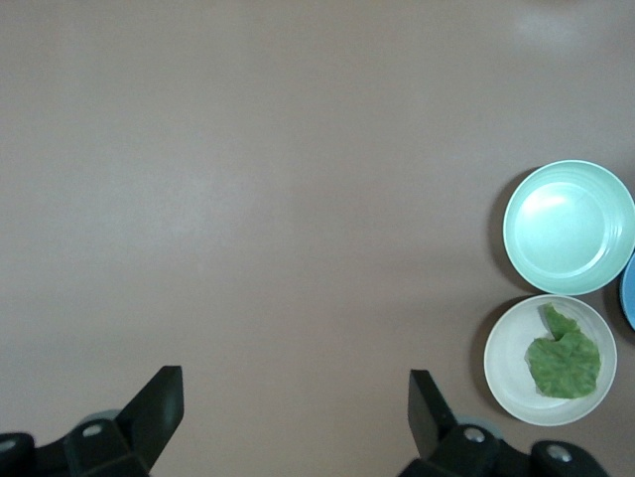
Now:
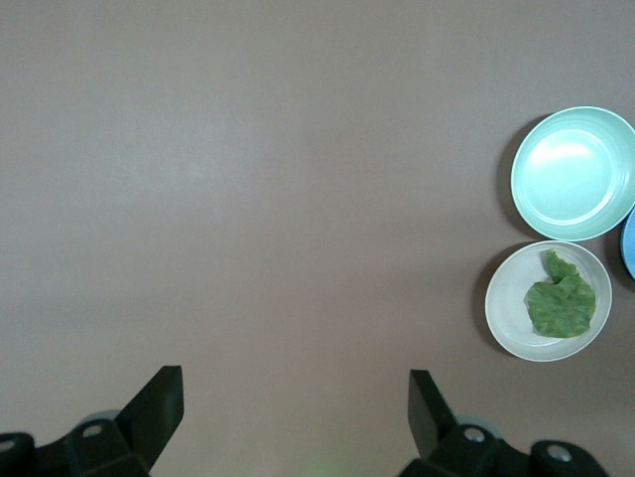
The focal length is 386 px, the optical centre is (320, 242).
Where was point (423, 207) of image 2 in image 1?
[414, 261]
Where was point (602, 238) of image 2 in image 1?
[601, 291]
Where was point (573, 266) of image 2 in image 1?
[574, 321]
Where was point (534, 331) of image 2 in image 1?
[537, 391]
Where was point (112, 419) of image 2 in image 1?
on the gripper
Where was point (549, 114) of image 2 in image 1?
[538, 167]
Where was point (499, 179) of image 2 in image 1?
[491, 232]
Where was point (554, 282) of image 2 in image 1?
[555, 339]
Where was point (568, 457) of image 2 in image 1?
on the gripper
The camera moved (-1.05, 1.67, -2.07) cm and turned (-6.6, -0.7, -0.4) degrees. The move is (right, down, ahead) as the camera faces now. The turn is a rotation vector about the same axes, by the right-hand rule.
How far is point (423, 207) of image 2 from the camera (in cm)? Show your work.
Same point in image 1: (414, 261)
Lens distortion: small
Corrected for the turn = (414, 261) rotated by (6.6, 0.7, 0.4) degrees = (419, 217)
Disparity in y = 217 - 207 = 10 px
Pixels from centre = 217 - 242 = -25 px
Depth = (focal length * move down - pixels from centre * move ahead) / disparity = (386 * 1.67 - (-25) * (-2.07)) / 10 = (644.62 - 51.75) / 10 = 592.87 / 10 = 59.3 cm
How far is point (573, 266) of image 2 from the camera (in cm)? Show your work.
Same point in image 1: (574, 321)
Lens distortion: small
Corrected for the turn = (574, 321) rotated by (6.6, 0.7, 0.4) degrees = (576, 278)
Disparity in y = 278 - 266 = 12 px
Pixels from centre = 278 - 242 = 36 px
Depth = (focal length * move down - pixels from centre * move ahead) / disparity = (386 * 1.67 - 36 * (-2.07)) / 12 = (644.62 - (-74.52)) / 12 = 719.14 / 12 = 59.9 cm
